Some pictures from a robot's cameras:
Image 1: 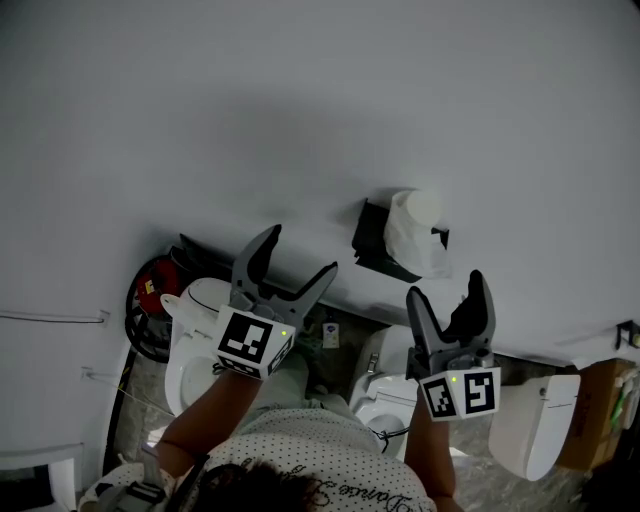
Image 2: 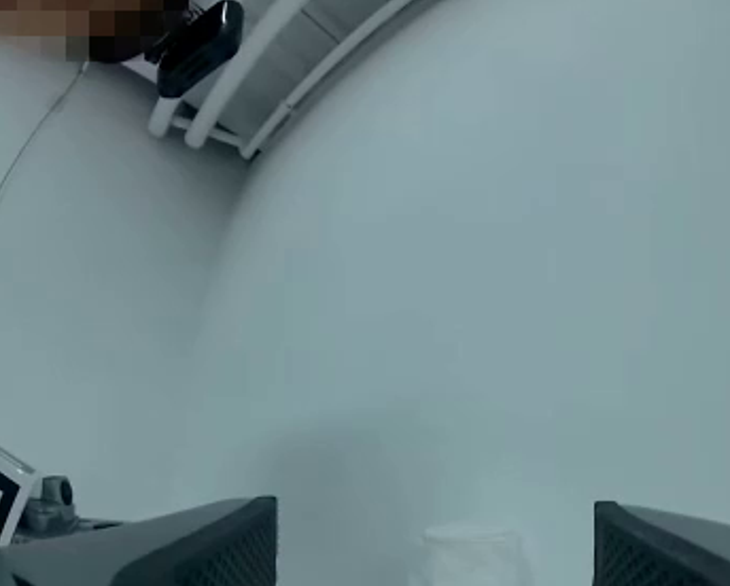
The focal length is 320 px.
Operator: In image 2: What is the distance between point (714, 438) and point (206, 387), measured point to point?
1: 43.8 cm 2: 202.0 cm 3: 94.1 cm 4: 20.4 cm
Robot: 3: 94.1 cm
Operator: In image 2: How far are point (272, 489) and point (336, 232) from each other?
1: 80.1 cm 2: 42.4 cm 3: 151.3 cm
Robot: 2: 42.4 cm
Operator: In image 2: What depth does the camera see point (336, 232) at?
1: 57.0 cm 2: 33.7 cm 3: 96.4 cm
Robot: 1: 57.0 cm
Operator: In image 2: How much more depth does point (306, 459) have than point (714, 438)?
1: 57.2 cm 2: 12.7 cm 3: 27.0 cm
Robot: 3: 27.0 cm
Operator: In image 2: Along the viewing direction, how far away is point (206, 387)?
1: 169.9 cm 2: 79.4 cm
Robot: 2: 79.4 cm
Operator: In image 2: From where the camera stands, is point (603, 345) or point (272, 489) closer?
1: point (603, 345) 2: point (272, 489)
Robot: 1: point (603, 345)
